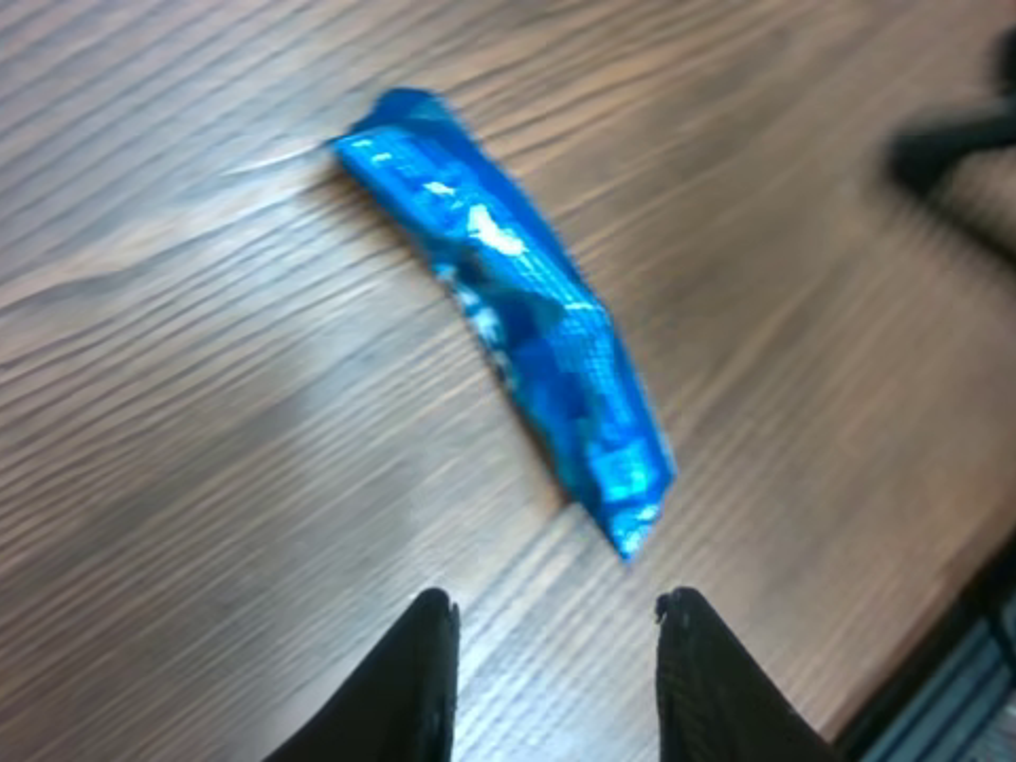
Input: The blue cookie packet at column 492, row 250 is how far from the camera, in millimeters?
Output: 229 millimeters
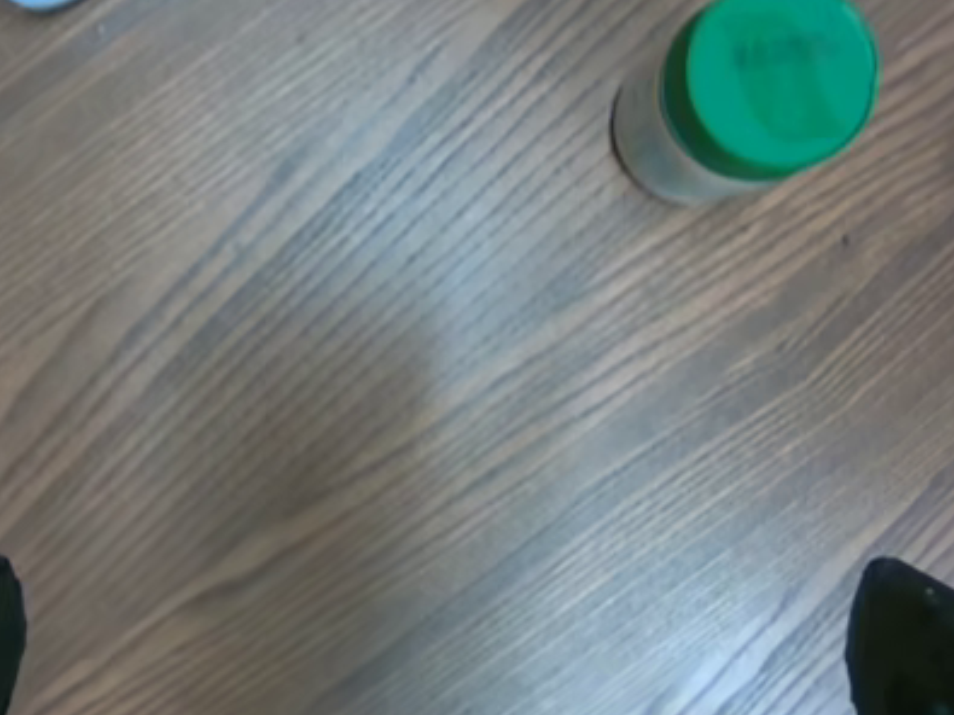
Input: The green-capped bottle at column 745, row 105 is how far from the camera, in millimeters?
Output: 256 millimeters
